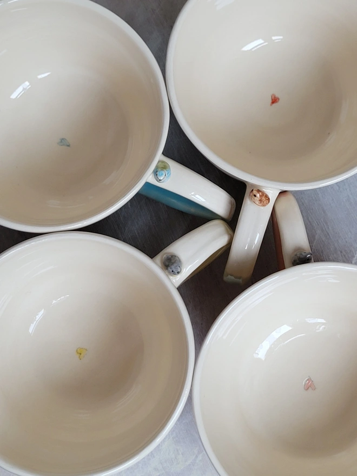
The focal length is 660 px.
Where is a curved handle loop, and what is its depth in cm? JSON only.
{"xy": [250, 233], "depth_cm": 30.4}
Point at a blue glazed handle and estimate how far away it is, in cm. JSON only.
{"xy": [187, 191], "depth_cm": 30.3}
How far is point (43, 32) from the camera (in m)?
0.309
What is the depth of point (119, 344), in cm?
31.5
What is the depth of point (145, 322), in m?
0.311
